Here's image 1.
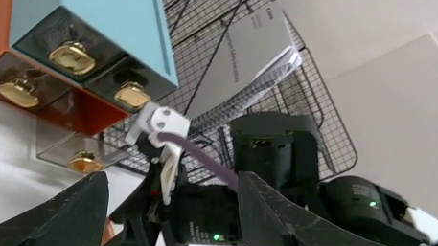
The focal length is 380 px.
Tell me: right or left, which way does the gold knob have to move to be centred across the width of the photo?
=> right
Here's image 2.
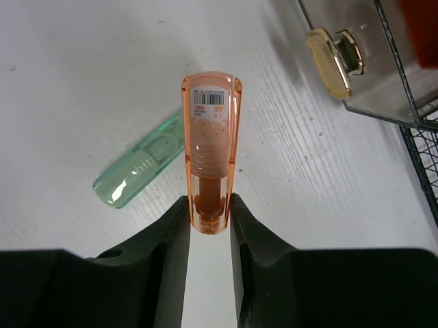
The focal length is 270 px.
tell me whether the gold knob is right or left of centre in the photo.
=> right
